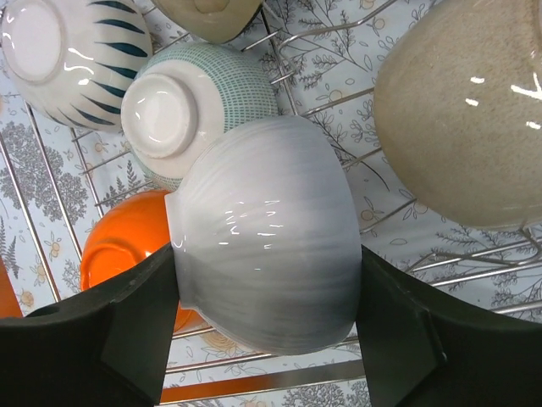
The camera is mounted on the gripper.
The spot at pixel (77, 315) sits 6.9 cm from the camera.
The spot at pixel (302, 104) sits 24.8 cm from the camera.
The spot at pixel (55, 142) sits 32.5 cm from the camera.
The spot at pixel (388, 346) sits 9.8 cm from the camera.
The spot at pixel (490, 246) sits 22.2 cm from the camera.
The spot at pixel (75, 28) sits 21.0 cm from the camera.
